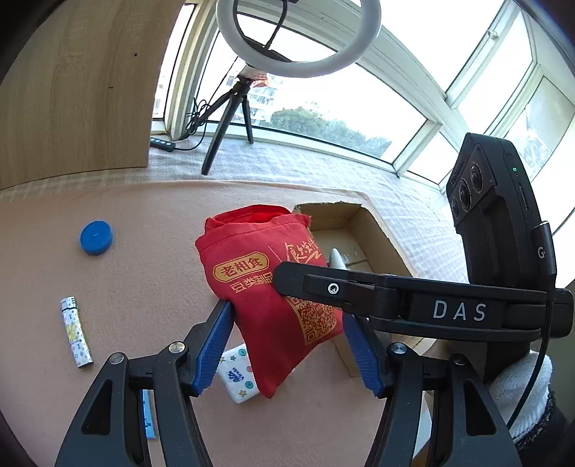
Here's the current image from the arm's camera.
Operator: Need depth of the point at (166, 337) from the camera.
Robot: about 20 centimeters
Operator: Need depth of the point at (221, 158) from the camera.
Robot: about 43 centimeters
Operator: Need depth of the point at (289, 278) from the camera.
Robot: about 12 centimeters
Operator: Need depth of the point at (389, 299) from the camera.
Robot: about 6 centimeters
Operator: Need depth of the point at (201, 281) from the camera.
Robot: about 26 centimeters
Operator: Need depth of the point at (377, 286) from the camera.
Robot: about 7 centimeters
